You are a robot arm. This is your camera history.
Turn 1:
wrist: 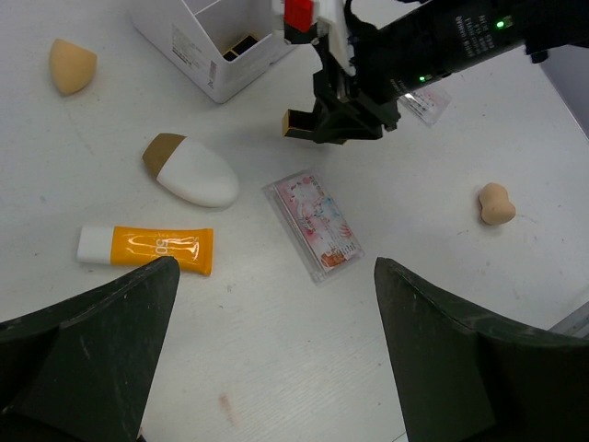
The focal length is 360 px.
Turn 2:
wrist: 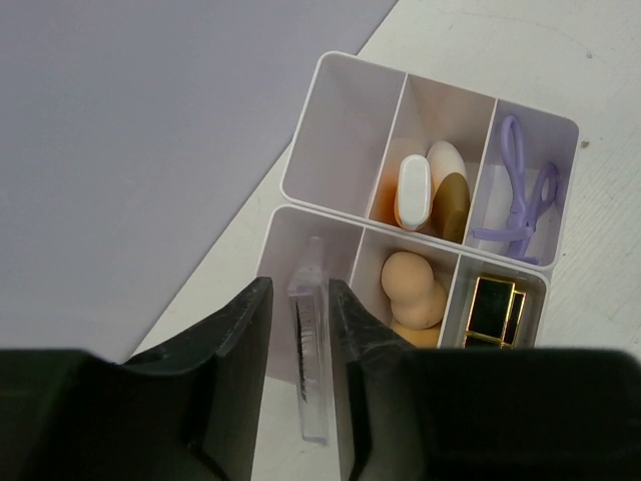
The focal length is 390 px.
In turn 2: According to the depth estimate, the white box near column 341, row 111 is 25.8 centimetres from the camera.
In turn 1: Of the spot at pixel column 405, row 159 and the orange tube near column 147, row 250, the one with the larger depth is the spot at pixel column 405, row 159.
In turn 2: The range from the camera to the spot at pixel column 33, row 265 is 28.0 centimetres.
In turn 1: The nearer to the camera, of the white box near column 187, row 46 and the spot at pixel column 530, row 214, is the white box near column 187, row 46.
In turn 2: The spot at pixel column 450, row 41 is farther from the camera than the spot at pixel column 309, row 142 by 11.2 centimetres.
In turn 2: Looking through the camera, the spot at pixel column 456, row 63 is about 34.2 centimetres away.
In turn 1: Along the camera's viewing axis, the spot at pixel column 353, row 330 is 38.0 centimetres out.
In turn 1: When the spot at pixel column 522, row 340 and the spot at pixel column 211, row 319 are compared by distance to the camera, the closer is the spot at pixel column 522, row 340.
